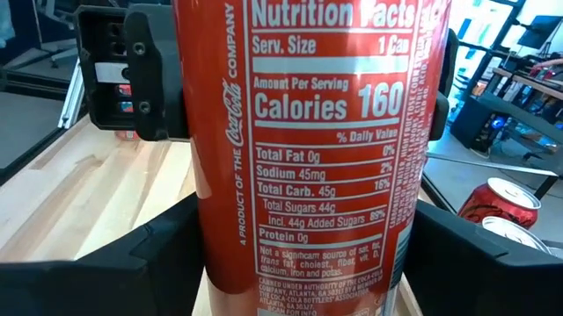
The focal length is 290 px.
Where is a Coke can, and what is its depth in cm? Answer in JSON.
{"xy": [311, 71], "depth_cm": 5.3}
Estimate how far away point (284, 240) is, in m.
0.065
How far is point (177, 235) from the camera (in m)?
0.072
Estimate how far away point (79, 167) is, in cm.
45.9
